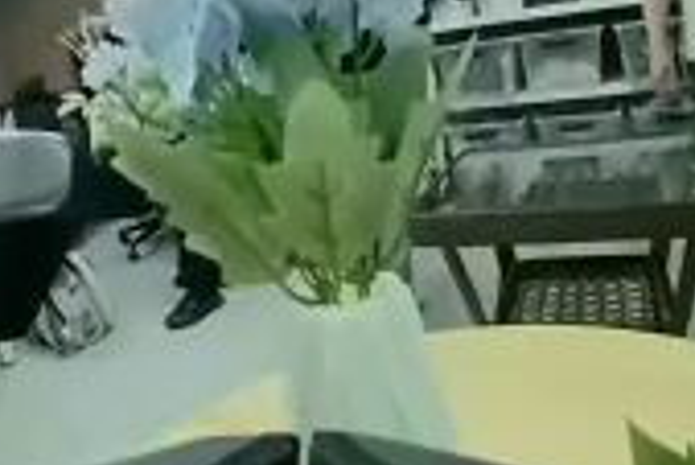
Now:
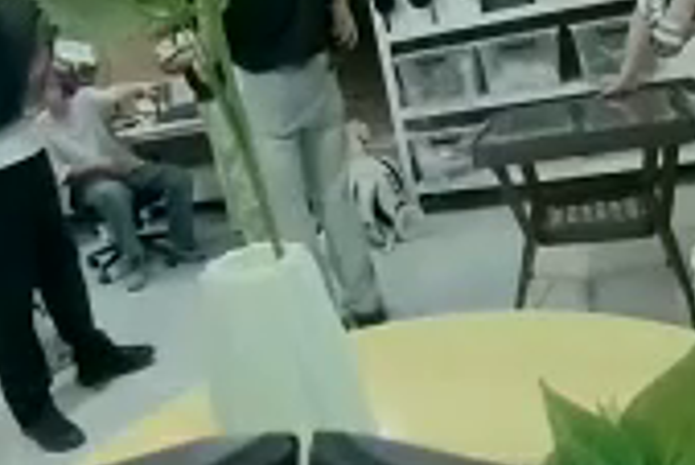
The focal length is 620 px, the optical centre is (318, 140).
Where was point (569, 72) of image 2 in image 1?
[611, 71]
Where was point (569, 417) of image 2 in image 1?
[654, 456]
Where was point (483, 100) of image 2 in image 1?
[522, 96]
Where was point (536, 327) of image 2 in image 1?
[597, 344]
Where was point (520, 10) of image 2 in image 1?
[563, 6]
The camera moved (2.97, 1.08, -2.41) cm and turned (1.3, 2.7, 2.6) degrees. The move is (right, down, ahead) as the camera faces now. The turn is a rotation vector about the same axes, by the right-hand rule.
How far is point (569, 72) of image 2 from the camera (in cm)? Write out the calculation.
In image 1: (611, 71)
Lens distortion: too large to triangulate
Estimated depth ≈ 295.6 cm
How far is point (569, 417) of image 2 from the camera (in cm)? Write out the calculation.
In image 1: (654, 456)
Lens distortion: too large to triangulate
Estimated depth ≈ 28.1 cm
